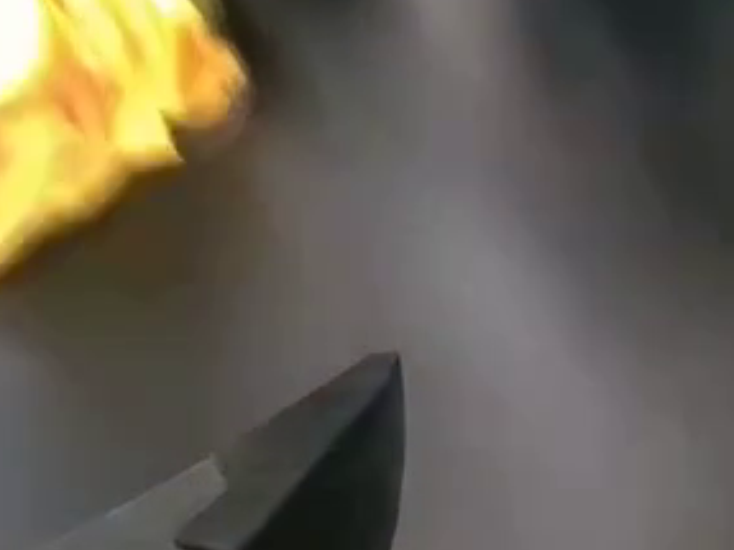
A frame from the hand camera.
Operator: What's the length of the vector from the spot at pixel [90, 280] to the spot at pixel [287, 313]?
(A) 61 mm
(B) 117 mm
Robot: (B)
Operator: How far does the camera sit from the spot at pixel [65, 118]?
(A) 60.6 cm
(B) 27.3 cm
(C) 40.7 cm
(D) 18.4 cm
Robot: (C)
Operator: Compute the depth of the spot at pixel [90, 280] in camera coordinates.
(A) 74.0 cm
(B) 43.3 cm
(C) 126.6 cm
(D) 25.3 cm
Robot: (B)
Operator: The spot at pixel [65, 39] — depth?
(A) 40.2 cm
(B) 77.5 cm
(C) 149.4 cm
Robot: (A)
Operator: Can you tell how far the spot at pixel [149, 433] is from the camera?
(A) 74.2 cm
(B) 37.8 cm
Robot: (B)
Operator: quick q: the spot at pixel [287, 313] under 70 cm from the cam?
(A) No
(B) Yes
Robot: (B)
